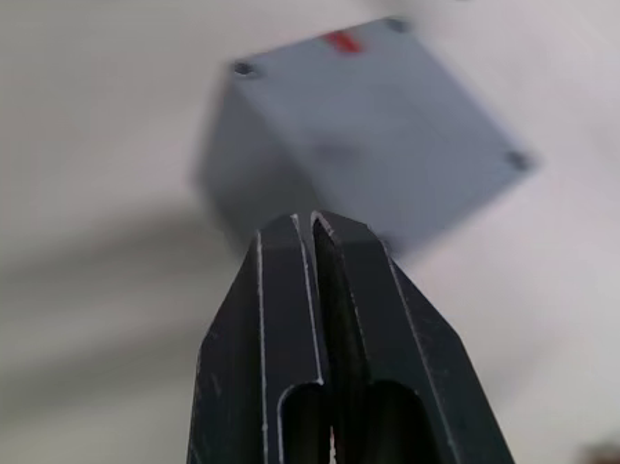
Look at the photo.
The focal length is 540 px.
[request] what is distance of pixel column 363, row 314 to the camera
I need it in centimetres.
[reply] Approximately 6.8 centimetres
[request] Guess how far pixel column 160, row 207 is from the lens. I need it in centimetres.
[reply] Approximately 17.1 centimetres
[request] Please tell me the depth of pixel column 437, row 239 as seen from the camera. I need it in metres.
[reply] Approximately 0.134 metres
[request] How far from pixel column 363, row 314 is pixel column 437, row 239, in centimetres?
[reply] Approximately 7.0 centimetres
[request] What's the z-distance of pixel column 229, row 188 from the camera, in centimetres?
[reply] Approximately 15.8 centimetres
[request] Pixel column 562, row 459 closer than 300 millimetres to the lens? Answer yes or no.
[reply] Yes
